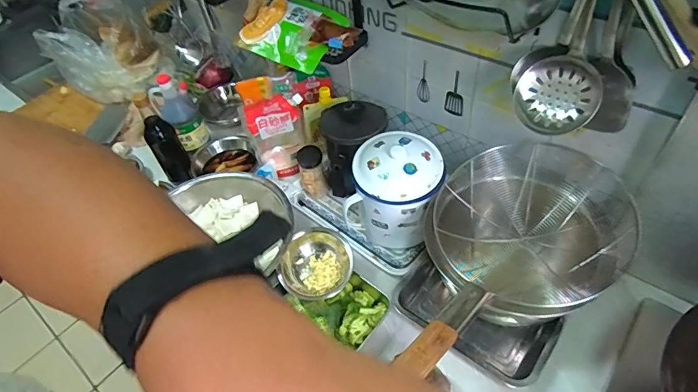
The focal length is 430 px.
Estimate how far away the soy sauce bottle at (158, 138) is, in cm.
100.4
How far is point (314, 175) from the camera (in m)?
0.91
